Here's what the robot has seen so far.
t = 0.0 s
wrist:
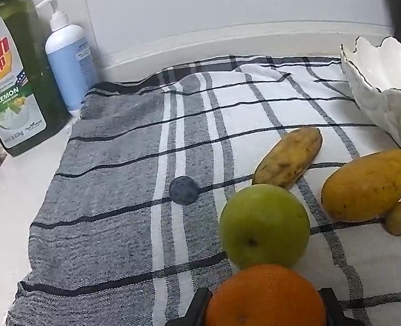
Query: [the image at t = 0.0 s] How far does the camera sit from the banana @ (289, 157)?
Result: 0.189 m
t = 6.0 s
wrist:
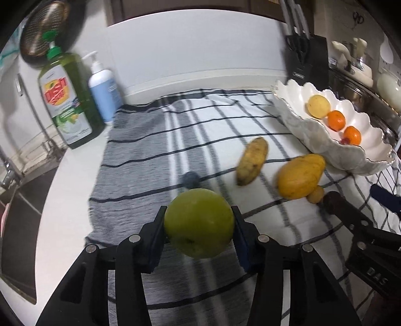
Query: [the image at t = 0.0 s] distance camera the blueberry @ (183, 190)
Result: 0.202 m
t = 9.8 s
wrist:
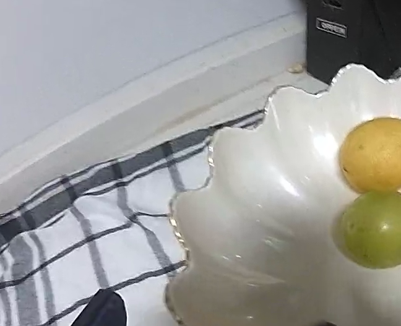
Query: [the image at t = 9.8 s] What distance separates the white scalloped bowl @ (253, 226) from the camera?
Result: 0.251 m
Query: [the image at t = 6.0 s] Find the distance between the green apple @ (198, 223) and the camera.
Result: 0.083 m
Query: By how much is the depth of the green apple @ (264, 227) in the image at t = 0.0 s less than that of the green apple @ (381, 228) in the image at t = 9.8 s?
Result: 0.064 m
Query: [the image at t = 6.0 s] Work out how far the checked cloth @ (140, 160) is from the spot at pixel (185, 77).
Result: 0.275 m
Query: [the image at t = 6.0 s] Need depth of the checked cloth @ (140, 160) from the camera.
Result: 0.219 m
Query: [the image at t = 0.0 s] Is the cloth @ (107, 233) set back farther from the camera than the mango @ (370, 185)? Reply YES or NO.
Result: YES
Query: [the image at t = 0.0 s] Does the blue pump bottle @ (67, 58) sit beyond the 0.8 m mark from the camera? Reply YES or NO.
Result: NO
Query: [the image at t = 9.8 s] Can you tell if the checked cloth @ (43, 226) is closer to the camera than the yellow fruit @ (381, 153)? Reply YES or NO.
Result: NO
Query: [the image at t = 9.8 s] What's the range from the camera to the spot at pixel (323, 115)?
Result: 0.282 m
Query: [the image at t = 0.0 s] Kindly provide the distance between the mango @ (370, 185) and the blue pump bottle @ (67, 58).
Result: 0.379 m
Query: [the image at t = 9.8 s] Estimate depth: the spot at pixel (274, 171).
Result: 0.274 m
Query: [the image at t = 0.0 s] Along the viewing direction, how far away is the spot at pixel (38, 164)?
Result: 0.324 m
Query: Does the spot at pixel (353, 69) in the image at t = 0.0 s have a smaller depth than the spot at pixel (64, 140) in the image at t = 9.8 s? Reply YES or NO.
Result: YES
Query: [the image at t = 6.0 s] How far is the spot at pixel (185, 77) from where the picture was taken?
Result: 0.355 m
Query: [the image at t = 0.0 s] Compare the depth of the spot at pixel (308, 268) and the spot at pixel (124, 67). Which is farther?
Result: the spot at pixel (124, 67)
